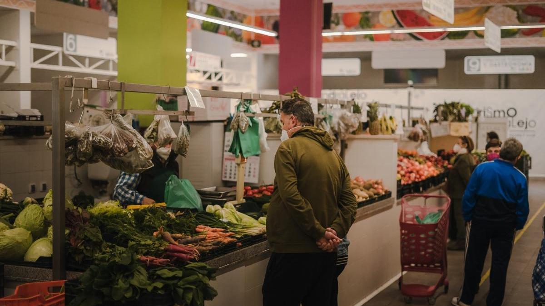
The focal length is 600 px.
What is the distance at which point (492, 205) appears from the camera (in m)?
5.65

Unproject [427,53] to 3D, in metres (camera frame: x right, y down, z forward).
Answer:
(4.35, -2.81, 16.77)

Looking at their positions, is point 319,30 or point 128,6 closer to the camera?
point 128,6

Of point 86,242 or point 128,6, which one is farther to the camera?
point 128,6

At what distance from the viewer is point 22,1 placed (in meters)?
10.5

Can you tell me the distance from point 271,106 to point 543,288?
3372 mm

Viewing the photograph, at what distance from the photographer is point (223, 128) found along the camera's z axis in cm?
766

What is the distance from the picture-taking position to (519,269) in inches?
304

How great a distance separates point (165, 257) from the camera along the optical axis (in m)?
3.57

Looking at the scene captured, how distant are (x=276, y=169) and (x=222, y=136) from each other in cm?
410

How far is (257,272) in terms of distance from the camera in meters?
4.34

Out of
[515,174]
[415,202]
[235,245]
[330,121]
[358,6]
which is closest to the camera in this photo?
[235,245]

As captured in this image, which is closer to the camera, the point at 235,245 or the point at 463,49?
the point at 235,245

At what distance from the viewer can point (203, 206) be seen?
5.71 m

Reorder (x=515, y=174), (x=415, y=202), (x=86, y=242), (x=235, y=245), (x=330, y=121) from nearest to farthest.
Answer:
(x=86, y=242), (x=235, y=245), (x=515, y=174), (x=330, y=121), (x=415, y=202)

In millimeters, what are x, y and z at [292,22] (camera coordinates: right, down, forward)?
(287, -1896, 8664)

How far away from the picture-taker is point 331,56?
1836 centimetres

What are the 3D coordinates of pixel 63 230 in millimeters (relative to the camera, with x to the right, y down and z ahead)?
(-1181, 437, 3371)

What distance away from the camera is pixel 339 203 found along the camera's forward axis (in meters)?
3.88

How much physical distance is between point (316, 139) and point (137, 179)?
2.32 meters

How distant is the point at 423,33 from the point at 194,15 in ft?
26.8

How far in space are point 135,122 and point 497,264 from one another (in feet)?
12.6

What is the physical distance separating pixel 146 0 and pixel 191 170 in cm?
218
